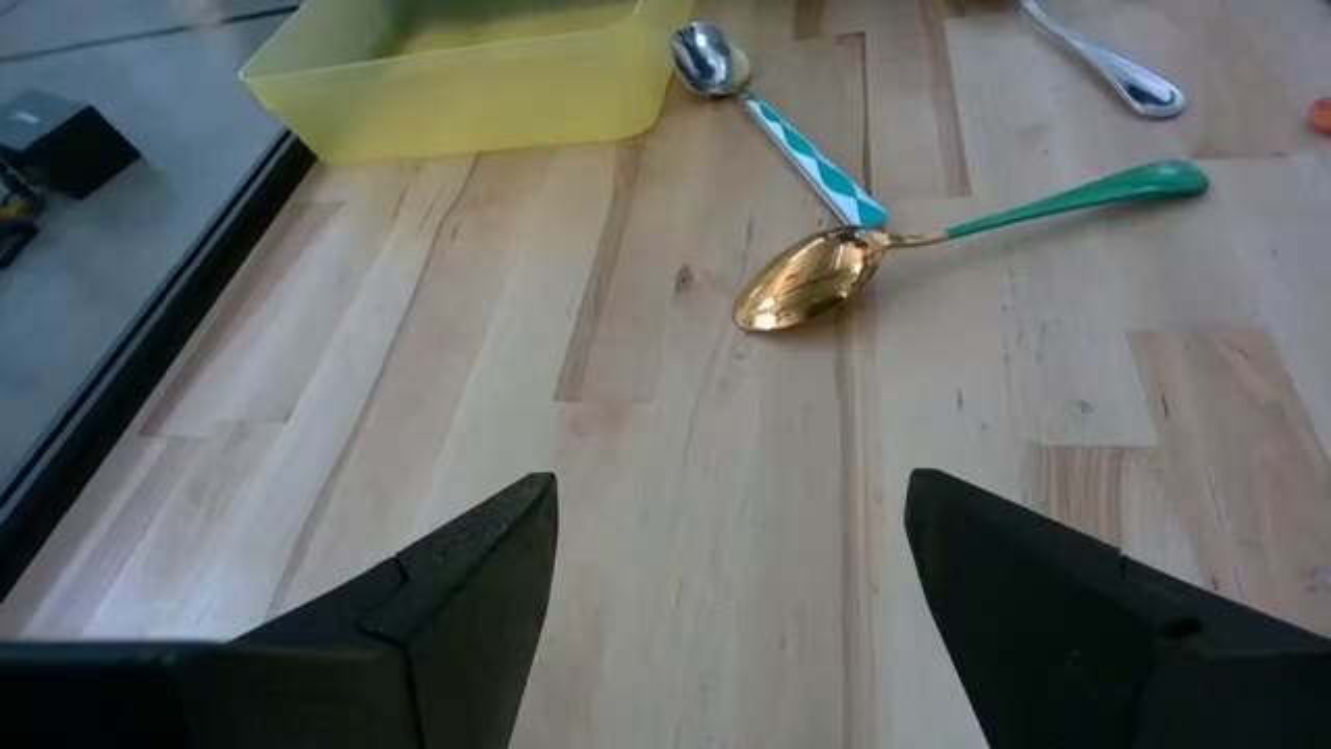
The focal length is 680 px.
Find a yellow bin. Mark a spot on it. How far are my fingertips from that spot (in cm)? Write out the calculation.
Where the fingertips would meet: pixel (733, 498), depth ≈ 11.0 cm
Yellow bin: pixel (396, 80), depth ≈ 37.2 cm
Ahead = object depth − fingertip depth = 37.2 − 11.0 = 26.2 cm
Right of the fingertips ≈ -16.3 cm
Down from the fingertips ≈ -18.6 cm
Distance = √(ahead² + right² + down²) = √(26.2² + (-16.3)² + (-18.6)²) = 36.0 cm
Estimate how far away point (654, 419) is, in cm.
26.6
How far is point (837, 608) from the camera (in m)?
0.209
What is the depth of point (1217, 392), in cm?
22.2
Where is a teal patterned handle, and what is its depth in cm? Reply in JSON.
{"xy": [843, 194], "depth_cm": 30.1}
